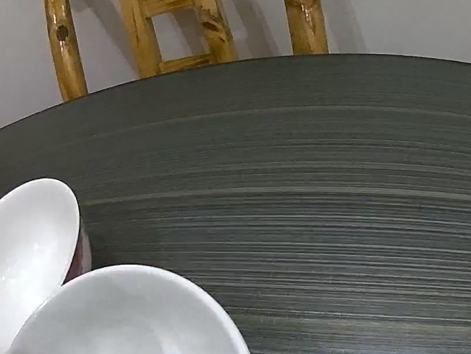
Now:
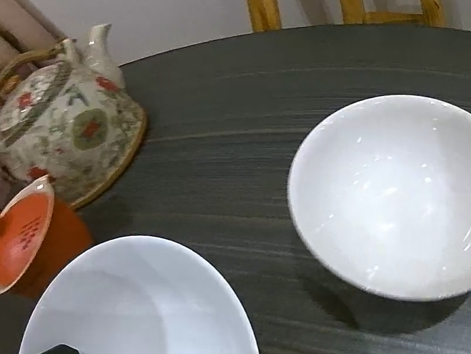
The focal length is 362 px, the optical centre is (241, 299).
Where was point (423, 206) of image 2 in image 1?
[49, 279]
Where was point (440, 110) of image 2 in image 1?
[50, 188]
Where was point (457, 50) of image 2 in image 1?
[183, 91]
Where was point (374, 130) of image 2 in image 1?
[13, 219]
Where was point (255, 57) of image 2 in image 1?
[27, 139]
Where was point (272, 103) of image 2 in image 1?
hidden
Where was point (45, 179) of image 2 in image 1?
out of view
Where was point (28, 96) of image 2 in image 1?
out of view
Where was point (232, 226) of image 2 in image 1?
out of view
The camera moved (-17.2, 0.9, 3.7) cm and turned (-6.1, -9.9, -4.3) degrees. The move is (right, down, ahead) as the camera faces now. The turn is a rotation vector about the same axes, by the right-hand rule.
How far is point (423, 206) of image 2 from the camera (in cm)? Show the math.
In image 1: (49, 279)
Lens distortion: too large to triangulate
Depth ~ 16.7 cm
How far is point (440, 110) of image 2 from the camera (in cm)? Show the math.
In image 1: (50, 188)
Lens distortion: too large to triangulate
Depth ~ 14.5 cm
